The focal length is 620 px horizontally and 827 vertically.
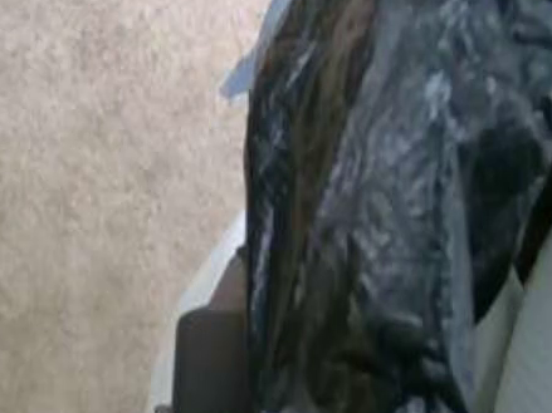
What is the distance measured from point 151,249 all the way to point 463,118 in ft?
1.424

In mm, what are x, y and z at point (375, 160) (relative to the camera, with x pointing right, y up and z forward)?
(13, 4, 84)

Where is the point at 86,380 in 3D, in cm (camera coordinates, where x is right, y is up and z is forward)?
(-14.0, -9.6, 43.3)

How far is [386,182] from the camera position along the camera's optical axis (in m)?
0.084

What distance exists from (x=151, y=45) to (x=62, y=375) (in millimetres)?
260

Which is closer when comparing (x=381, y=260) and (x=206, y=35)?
(x=381, y=260)

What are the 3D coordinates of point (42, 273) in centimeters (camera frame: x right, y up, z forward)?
(-17.8, -3.7, 44.9)

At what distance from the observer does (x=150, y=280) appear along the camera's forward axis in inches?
19.30

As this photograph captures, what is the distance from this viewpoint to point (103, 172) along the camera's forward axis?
0.507 meters

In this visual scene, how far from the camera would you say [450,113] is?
0.087 m

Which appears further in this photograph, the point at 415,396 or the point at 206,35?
the point at 206,35

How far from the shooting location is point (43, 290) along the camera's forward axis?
44.3cm

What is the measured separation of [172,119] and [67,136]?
9.9cm

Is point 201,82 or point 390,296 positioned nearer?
point 390,296

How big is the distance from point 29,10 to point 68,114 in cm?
8.4

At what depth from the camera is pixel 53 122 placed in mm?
502

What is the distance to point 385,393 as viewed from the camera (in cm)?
8.1

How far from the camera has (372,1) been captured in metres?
0.091

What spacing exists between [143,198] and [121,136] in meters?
0.048

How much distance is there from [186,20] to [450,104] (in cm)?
55.3

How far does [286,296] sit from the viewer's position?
0.090 metres
